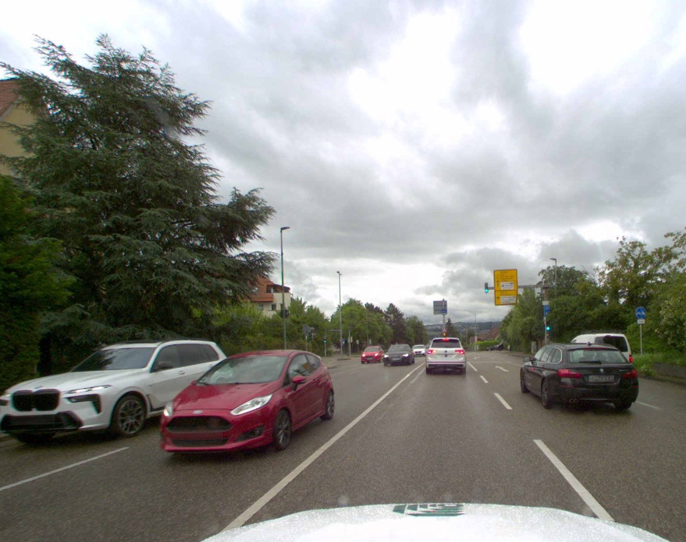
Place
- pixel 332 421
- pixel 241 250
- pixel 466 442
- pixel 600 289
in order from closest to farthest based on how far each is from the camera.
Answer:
pixel 466 442 < pixel 332 421 < pixel 241 250 < pixel 600 289

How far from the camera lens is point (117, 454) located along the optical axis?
26.6 feet

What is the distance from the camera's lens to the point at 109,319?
20.0 m

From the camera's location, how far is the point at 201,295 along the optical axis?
21196 millimetres

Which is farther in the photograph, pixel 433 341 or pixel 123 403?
pixel 433 341

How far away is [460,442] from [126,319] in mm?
17924

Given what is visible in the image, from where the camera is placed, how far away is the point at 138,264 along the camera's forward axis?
18920 mm

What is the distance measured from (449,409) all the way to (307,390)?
3.39 meters

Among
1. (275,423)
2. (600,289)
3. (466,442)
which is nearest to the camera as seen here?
(466,442)

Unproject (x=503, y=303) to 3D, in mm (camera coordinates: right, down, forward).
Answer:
(13695, 2556, 34702)

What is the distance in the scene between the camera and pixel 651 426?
251 inches

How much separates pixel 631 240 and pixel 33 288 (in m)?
34.0

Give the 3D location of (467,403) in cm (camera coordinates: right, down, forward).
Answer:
(305, 315, 983)

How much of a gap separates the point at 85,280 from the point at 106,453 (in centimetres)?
1492

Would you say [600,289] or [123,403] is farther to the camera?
[600,289]

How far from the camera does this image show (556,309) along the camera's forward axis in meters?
31.6

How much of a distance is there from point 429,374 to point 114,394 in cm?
1270

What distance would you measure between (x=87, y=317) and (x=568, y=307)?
1186 inches

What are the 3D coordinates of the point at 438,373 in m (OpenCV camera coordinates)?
(4.30, 4.47, 18.44)

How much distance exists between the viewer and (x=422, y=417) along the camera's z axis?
8124 millimetres

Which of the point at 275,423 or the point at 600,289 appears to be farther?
the point at 600,289

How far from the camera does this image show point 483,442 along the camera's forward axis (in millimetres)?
5897

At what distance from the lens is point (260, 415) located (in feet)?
20.9
